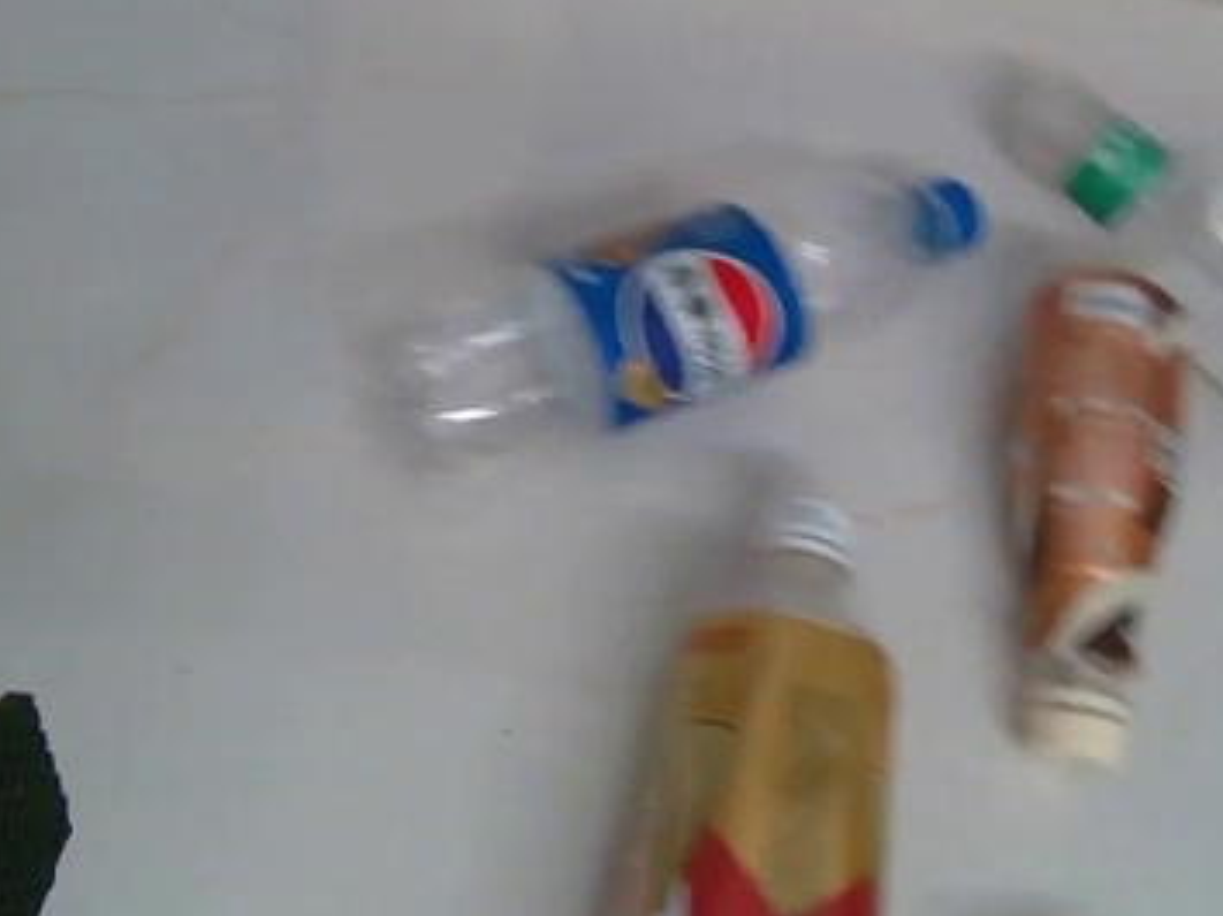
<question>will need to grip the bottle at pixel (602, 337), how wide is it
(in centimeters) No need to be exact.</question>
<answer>Approximately 6 cm</answer>
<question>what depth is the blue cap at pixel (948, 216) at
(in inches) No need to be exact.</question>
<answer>Approximately 20 in</answer>
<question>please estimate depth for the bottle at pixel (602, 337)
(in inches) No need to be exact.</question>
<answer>Approximately 17 in</answer>
